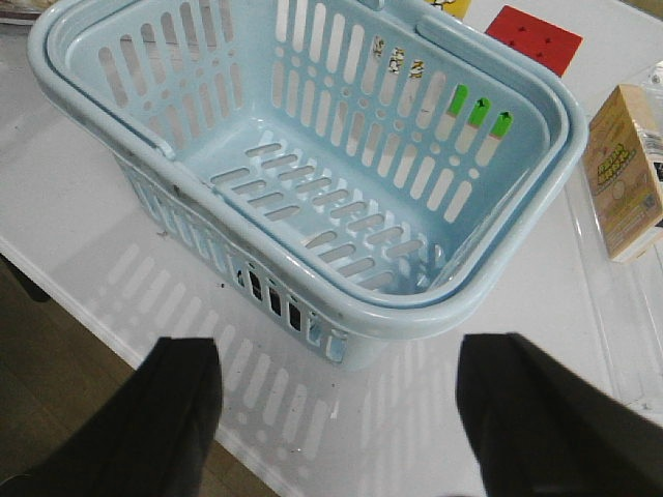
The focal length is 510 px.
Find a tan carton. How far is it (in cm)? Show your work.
Position in the image: (622, 171)
Endpoints: (623, 84), (623, 260)
Size in pixels = 260 - 84 = 176 px
Real size ~ 17.3 cm
Depth = focal length * real size / size in pixels = 510 * 17.3 / 176 = 50.1 cm
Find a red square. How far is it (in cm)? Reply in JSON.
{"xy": [534, 36], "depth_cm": 52.7}
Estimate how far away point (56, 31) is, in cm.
31.5
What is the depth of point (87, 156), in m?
0.496
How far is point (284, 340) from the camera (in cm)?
42.0
